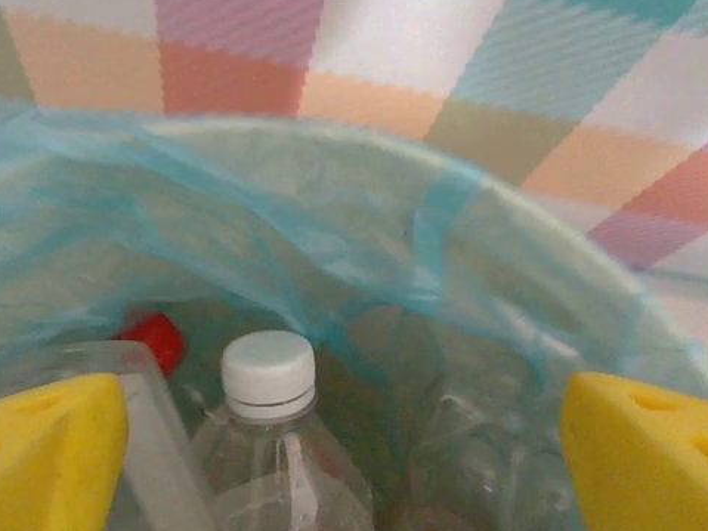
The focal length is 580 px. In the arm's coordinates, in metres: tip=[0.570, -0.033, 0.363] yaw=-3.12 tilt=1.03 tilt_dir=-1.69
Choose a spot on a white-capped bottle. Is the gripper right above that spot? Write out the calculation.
White-capped bottle: pixel (271, 379)
Going straight down, the gripper lands at: (263, 474)
Offset right in the picture ~ 0.000 m
Offset up in the picture ~ 0.027 m
Picture right, in the arm's axes = (cos(yaw), sin(yaw)) = (cos(-3.12), sin(-3.12)) = (-1.000, -0.022)
Picture up, in the arm's axes = (-sin(yaw), cos(yaw)) = (0.022, -1.000)
Move = offset right * picture right + offset up * picture up = 0.000 * (-1.000, -0.022) + 0.027 * (0.022, -1.000) = (0.001, -0.027) m
New position = tip + move = (0.570, -0.033) + (0.001, -0.027) = (0.571, -0.060) m
Length of the move = sqrt(0.001**2 + (-0.027)**2) = 0.027 m
Lined up (within 0.02 m)? 0.027 >= 0.02, so no
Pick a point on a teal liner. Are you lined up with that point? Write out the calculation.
Teal liner: pixel (320, 172)
Going straight down, the gripper lands at: (263, 474)
Offset right in the picture ~ 0.005 m
Offset up in the picture ~ 0.072 m
Picture right, in the arm's axes = (cos(yaw), sin(yaw)) = (cos(-3.12), sin(-3.12)) = (-1.000, -0.022)
Picture up, in the arm's axes = (-sin(yaw), cos(yaw)) = (0.022, -1.000)
Move = offset right * picture right + offset up * picture up = 0.005 * (-1.000, -0.022) + 0.072 * (0.022, -1.000) = (-0.003, -0.072) m
New position = tip + move = (0.570, -0.033) + (-0.003, -0.072) = (0.567, -0.105) m
Length of the move = sqrt((-0.003)**2 + (-0.072)**2) = 0.072 m
Lined up (within 0.02 m)? 0.072 >= 0.02, so no
